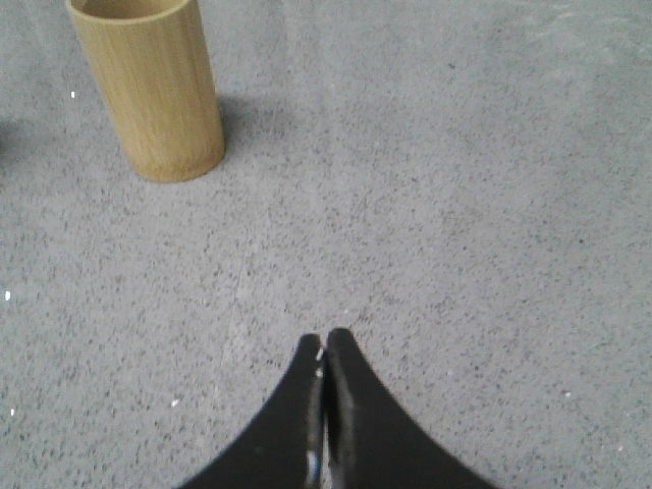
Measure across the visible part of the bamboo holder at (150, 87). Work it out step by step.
True size: about 7.4 cm
Opposite edges: (102, 95), (211, 73)
Size in the image = sqrt((211 - 102)^2 + (95 - 73)^2) = 111 px
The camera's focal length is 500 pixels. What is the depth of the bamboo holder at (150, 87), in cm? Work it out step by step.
Distance from the camera = focal length * true size / size in the image = 500 * 7.4 / 111 = 33.3 cm
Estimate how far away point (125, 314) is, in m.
0.311
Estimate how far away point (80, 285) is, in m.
0.325
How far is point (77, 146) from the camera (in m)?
0.421
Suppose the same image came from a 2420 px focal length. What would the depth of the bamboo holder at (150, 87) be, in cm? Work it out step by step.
Distance from the camera = focal length * true size / size in the image = 2420 * 7.4 / 111 = 161.3 cm
